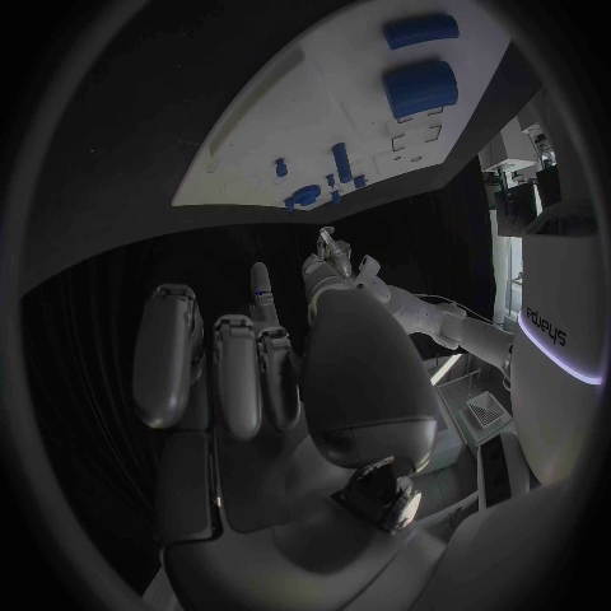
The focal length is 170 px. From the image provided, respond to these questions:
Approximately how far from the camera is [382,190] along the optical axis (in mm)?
463

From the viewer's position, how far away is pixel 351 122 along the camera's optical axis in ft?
0.465

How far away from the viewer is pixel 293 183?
0.280m

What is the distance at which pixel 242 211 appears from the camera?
1.109 feet

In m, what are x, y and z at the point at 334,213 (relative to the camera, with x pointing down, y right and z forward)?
(-0.289, 0.130, 0.639)

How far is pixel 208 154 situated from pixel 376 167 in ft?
0.954

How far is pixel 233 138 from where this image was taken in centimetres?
11.2

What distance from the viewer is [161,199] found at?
165 mm

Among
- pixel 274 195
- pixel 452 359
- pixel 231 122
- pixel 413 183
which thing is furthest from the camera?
pixel 452 359

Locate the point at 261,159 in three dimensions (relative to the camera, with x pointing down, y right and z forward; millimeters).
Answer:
(-126, -44, 159)

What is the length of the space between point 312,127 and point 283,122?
33 millimetres

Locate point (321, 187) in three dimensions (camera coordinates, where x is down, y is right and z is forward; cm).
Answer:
(-20.2, 4.3, 33.8)

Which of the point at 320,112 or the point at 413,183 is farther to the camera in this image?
the point at 413,183

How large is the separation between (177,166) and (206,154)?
0.038 meters

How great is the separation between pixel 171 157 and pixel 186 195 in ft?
0.225

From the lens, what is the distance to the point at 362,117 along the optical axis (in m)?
0.140

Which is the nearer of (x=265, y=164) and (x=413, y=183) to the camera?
(x=265, y=164)

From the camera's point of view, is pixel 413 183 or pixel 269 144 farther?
pixel 413 183

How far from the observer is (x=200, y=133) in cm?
11.0

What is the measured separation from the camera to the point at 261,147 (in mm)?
138

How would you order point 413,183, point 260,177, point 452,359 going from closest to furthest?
point 260,177 → point 413,183 → point 452,359

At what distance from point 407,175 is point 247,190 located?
0.397 m

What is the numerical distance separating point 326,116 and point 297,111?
0.031 m
